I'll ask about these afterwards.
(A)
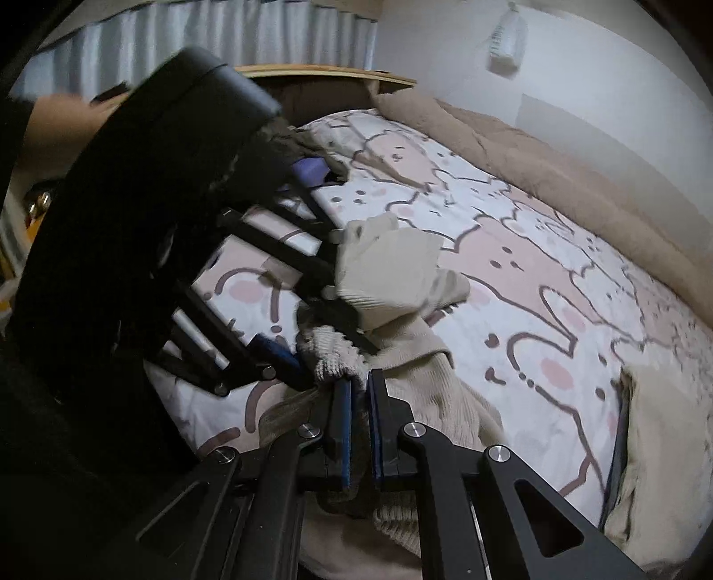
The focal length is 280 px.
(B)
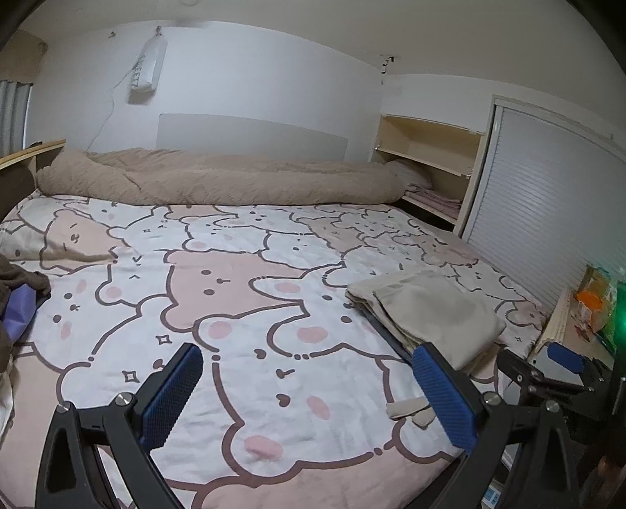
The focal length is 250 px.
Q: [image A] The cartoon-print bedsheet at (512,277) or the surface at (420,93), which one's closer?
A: the cartoon-print bedsheet at (512,277)
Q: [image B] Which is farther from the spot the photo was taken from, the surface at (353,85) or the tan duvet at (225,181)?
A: the surface at (353,85)
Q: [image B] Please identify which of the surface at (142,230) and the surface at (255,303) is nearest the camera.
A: the surface at (255,303)
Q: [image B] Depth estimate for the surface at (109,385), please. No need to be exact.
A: approx. 25 centimeters
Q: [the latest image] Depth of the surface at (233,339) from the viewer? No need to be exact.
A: approx. 41 centimeters
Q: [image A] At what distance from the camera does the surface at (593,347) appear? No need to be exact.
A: approx. 34 centimeters
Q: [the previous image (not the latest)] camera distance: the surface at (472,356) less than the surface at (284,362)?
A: no
